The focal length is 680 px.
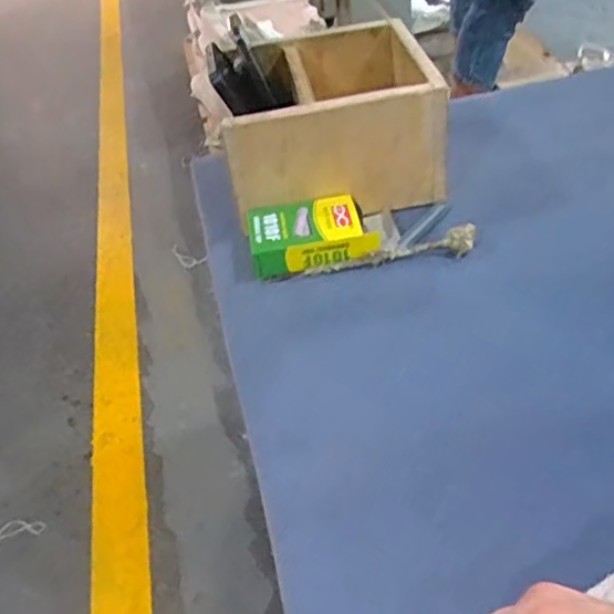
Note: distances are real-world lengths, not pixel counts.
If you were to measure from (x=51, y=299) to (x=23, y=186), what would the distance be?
66.3cm

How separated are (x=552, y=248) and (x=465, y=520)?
33.6 centimetres

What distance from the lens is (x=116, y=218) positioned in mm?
2091

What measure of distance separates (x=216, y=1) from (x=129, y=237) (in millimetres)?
883

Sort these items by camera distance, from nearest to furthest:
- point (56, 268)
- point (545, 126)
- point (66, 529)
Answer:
point (545, 126)
point (66, 529)
point (56, 268)

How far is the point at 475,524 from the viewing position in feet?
1.514

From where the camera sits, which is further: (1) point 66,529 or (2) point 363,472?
(1) point 66,529

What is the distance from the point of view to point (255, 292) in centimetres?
66.5

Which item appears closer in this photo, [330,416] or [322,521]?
[322,521]

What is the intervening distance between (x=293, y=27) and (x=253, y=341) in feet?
5.645

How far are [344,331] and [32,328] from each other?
1443mm

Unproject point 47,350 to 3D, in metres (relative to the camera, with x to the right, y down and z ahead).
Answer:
(-0.676, 0.112, 1.755)

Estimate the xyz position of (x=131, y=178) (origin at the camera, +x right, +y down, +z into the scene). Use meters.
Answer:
(-0.590, -0.430, 2.276)

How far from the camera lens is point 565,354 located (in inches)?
22.75

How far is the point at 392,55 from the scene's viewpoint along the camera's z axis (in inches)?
30.68

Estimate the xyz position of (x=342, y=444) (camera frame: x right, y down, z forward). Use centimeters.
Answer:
(2.8, 10.9, 53.4)

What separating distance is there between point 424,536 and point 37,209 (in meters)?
2.097

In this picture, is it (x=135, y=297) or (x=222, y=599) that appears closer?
(x=222, y=599)

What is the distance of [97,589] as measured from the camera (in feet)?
4.206

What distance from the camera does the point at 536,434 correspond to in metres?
0.522

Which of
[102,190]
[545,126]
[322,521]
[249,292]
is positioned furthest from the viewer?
[102,190]

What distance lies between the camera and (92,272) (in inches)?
76.96

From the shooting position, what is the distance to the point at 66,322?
1811 mm
